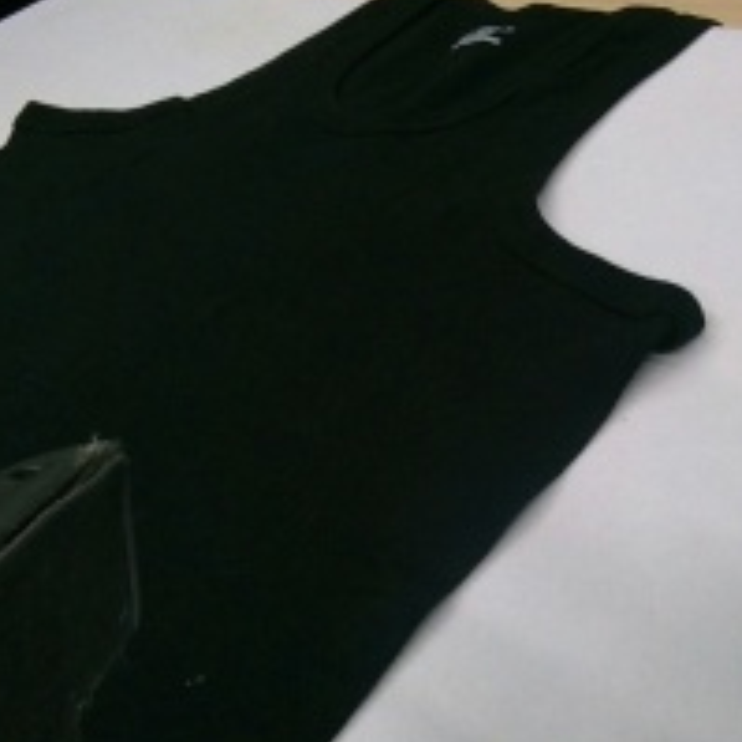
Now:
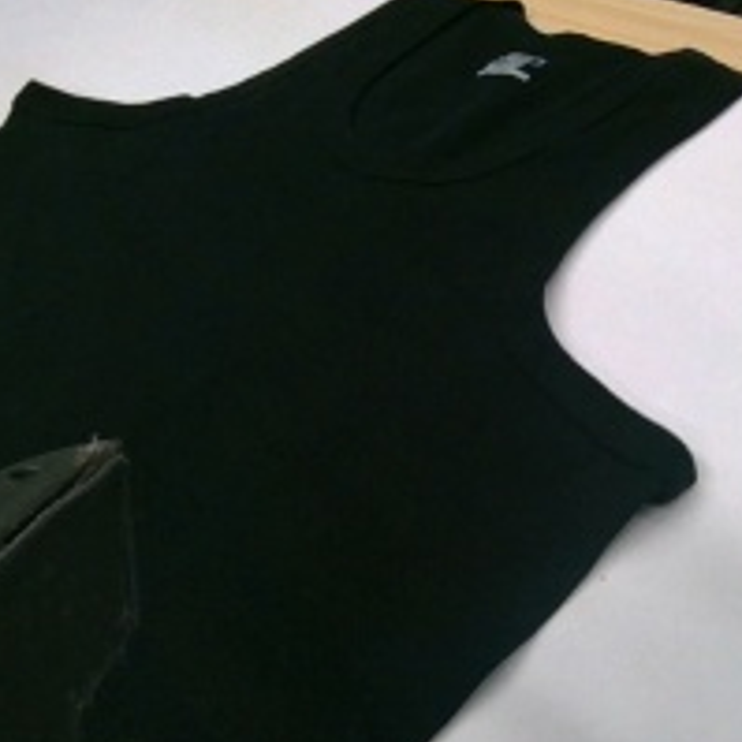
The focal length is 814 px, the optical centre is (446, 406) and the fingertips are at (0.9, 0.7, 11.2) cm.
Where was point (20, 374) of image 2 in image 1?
[33, 330]
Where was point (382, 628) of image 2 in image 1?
[410, 483]
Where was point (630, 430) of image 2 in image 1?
[633, 290]
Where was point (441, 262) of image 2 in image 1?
[435, 189]
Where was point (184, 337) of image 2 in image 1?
[190, 280]
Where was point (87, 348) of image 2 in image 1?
[97, 301]
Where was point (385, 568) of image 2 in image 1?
[407, 435]
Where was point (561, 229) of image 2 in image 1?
[548, 149]
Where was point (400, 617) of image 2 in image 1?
[427, 472]
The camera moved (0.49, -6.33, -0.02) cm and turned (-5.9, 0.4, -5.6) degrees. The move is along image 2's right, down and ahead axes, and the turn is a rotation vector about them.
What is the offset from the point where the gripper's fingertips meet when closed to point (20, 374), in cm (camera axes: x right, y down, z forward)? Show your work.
Same point in image 1: (33, 330)
Lens distortion: small
Corrected for the turn = (33, 330) rotated by (5.9, -0.4, 5.6) degrees = (32, 203)
Parallax in y = 203 - 374 = -171 px
Pixels from centre = 203 - 406 = -203 px
Depth = (focal length × move down - pixels from centre × move ahead) / parallax = (814 × (-6.33) - (-203) × (-0.02)) / (-171) = (-5152.62 - 4.06) / (-171) = -5156.68 / (-171) = 30.2 cm
Right of the camera = (x - centre x) × depth / focal length = (20 - 446) × 30.2 / 814 = -15.8 cm
Down from the camera = (y - centre y) × depth / focal length = (374 - 406) × 30.2 / 814 = -1.2 cm
Offset = (right, down, depth) - fingertips = (-15.8, -1.2, 30.2) - (0.9, 0.7, 11.2) = (-16.7, -1.9, 19.0) cm
Would the fingertips close on that exact spot? no
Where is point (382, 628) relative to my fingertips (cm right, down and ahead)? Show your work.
Same point in image 1: (410, 483)
Lens distortion: small
Corrected for the turn = (410, 483) rotated by (5.9, -0.4, 5.6) degrees = (401, 395)
Parallax in y = 395 - 628 = -233 px
Pixels from centre = 395 - 406 = -11 px
Depth = (focal length × move down - pixels from centre × move ahead) / parallax = (814 × (-6.33) - (-11) × (-0.02)) / (-233) = (-5152.62 - 0.22) / (-233) = -5152.84 / (-233) = 22.1 cm
Right of the camera = (x - centre x) × depth / focal length = (382 - 446) × 22.1 / 814 = -1.7 cm
Down from the camera = (y - centre y) × depth / focal length = (628 - 406) × 22.1 / 814 = 6.0 cm
Offset = (right, down, depth) - fingertips = (-1.7, 6.0, 22.1) - (0.9, 0.7, 11.2) = (-2.6, 5.3, 10.9) cm
Would the fingertips close on that exact spot? no
